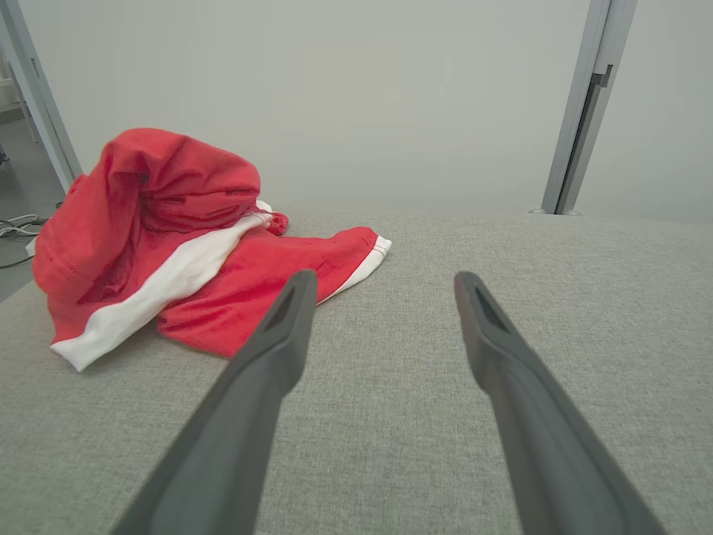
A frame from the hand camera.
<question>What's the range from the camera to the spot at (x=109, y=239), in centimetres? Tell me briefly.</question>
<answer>Approximately 23.3 cm.</answer>
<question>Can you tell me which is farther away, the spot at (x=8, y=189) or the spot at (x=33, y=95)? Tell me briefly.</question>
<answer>The spot at (x=8, y=189).</answer>
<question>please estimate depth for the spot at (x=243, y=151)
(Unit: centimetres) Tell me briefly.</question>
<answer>About 73.2 cm.</answer>
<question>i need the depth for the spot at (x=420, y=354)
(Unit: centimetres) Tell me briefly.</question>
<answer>Estimated at 23.0 cm.</answer>
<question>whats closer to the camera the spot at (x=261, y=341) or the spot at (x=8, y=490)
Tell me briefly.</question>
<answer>The closer one is the spot at (x=261, y=341).</answer>
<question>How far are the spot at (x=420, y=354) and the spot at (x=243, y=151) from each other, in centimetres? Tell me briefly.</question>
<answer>approx 63.1 cm</answer>
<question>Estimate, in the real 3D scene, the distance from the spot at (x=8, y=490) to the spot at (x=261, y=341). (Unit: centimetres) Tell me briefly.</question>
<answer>About 20.8 cm.</answer>
